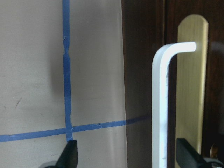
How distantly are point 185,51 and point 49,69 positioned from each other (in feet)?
0.635

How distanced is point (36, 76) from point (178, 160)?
0.212 meters

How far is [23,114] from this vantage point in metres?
0.243

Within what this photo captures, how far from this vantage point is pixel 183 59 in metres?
0.137

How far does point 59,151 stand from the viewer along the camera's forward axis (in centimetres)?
27.0

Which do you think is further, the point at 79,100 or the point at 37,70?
the point at 79,100

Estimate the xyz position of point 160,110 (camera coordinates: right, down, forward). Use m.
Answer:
(0.037, 0.020, 0.127)

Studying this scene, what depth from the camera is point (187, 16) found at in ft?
0.429

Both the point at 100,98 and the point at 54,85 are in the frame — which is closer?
the point at 54,85

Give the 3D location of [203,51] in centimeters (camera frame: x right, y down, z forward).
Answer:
(6.6, -2.4, 11.9)

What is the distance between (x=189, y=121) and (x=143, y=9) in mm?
138

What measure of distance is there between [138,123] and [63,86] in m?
0.129

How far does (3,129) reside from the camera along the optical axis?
0.237m

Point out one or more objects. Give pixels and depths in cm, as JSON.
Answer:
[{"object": "pale bar handle", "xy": [159, 104], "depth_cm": 12.7}, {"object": "brass plate", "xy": [191, 87], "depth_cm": 13.2}]

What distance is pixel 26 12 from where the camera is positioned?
0.224 m

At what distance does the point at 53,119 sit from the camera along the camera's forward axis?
0.848 ft

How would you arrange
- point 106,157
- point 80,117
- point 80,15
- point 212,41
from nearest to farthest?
point 212,41
point 80,15
point 80,117
point 106,157

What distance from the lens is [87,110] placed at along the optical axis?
10.78 inches
